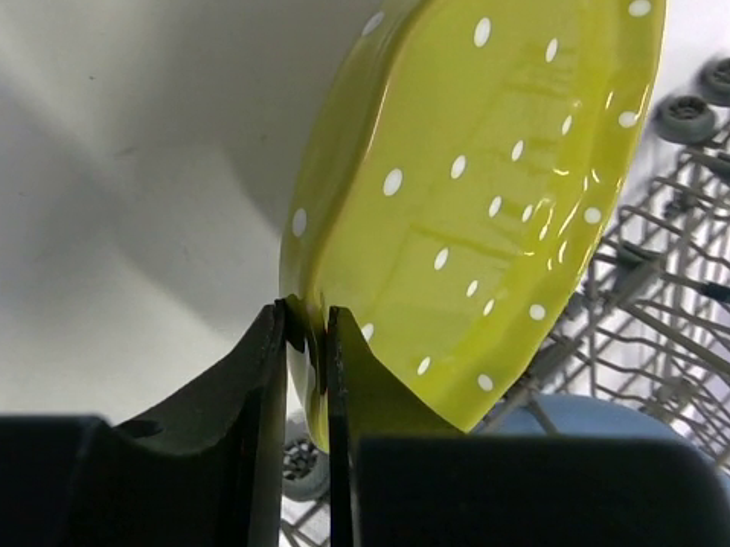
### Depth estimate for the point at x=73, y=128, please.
Approximately 18.8 cm.

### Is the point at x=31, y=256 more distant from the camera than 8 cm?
Yes

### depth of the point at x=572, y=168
Roughly 25.4 cm from the viewpoint.

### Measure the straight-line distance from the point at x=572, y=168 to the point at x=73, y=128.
About 19.4 cm, straight-line.

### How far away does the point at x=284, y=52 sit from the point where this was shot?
Around 21.9 cm.

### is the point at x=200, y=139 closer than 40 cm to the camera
Yes

